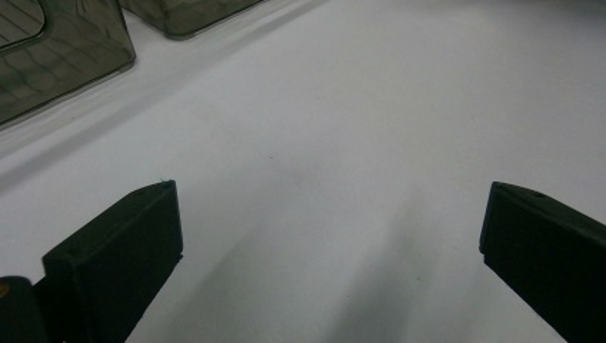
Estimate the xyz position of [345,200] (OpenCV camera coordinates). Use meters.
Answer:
(0.019, 0.013, 0.140)

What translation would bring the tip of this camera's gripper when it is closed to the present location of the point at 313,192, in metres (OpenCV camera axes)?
(-0.005, 0.002, 0.027)

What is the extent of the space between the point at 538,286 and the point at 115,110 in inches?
6.99

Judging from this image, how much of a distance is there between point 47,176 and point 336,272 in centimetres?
12.5

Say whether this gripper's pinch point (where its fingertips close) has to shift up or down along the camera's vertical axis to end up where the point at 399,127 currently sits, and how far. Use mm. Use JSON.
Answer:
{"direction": "up", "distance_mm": 32}

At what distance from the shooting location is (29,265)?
0.351ft

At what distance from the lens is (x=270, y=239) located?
4.90 inches

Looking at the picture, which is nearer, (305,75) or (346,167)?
(346,167)

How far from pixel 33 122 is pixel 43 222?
56 millimetres

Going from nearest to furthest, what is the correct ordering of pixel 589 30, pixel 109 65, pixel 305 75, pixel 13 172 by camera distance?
1. pixel 13 172
2. pixel 109 65
3. pixel 305 75
4. pixel 589 30

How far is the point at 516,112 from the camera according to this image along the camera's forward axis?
19.6 centimetres

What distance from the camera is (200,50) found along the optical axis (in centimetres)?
18.9

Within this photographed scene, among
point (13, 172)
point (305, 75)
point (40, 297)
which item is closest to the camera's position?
point (40, 297)

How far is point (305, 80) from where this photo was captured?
0.185 metres

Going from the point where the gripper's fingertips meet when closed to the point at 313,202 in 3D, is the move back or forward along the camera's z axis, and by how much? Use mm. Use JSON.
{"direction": "forward", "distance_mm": 23}

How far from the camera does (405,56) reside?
8.49 inches

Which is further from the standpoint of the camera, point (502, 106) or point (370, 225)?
point (502, 106)

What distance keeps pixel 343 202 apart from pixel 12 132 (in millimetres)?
151

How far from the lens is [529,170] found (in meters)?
0.166

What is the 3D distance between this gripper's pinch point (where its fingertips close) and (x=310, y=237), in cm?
2.5

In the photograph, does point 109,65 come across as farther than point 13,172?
Yes

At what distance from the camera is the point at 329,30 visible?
0.222 meters

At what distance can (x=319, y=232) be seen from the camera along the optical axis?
0.423 feet

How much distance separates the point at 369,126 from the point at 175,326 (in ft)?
0.422

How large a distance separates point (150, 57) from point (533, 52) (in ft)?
0.923

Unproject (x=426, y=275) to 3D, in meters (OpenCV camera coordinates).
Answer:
(0.050, 0.042, 0.124)

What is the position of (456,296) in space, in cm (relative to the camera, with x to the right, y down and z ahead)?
(6.0, 4.9, 12.1)
